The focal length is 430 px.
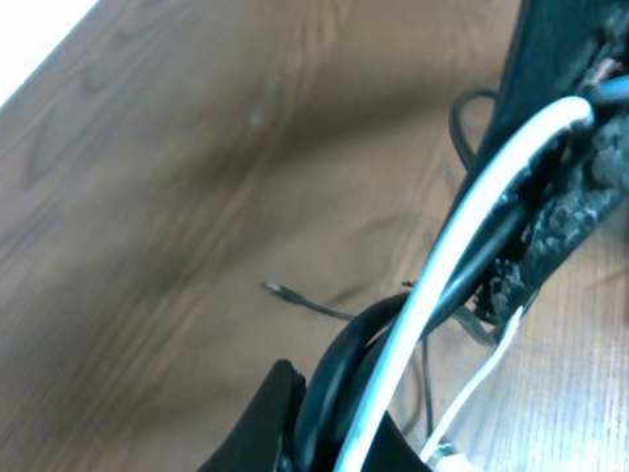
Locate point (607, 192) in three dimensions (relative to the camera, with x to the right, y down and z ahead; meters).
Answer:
(0.044, -0.007, 0.063)

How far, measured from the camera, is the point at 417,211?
1.422 ft

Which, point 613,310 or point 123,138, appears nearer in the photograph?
point 613,310

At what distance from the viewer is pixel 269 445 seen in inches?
2.37

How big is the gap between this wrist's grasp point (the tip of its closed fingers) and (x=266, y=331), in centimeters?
29.5

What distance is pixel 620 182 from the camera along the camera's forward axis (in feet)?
0.205

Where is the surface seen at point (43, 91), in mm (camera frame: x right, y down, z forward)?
(-341, -182, 535)

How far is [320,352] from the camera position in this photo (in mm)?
372

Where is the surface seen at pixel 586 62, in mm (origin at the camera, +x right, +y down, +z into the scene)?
(40, -26, 62)

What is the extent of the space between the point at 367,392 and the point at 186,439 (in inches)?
13.15

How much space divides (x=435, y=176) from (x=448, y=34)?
23.1 centimetres

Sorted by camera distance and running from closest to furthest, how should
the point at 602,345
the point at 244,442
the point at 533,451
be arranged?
the point at 244,442
the point at 533,451
the point at 602,345

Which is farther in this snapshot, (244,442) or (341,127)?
(341,127)

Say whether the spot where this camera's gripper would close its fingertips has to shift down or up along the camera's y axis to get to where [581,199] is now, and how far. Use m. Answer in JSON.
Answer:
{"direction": "up", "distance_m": 0.040}

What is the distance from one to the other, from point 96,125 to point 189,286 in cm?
24.9

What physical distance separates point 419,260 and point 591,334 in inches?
6.35

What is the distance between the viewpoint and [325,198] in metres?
0.445

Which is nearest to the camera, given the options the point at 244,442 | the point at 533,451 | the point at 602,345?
the point at 244,442

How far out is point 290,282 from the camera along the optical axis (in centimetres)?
40.3

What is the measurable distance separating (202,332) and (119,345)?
7.4cm

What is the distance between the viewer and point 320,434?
67 mm

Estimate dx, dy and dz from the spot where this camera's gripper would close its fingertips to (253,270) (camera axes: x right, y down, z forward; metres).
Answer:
(-0.059, -0.001, 0.315)

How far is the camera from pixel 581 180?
0.211 ft

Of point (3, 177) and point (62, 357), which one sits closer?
point (62, 357)

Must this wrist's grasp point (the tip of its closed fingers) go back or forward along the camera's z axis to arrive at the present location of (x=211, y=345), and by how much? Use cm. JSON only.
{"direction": "forward", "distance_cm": 28.3}

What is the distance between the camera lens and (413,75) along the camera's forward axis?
523mm

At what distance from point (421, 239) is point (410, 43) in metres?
0.286
